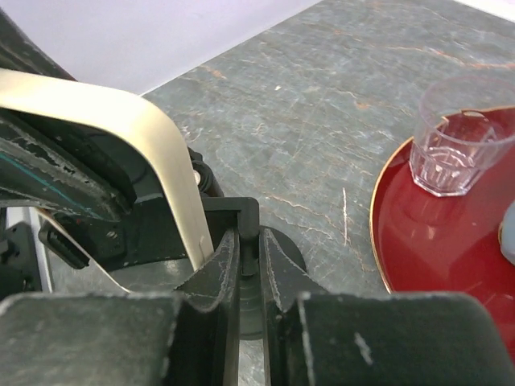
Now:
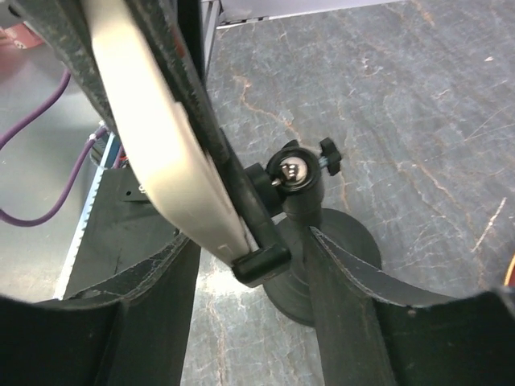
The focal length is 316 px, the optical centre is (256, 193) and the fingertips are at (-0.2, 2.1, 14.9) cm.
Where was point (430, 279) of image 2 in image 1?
[329, 289]
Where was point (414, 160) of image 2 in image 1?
[264, 193]
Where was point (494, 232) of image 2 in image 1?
[351, 219]
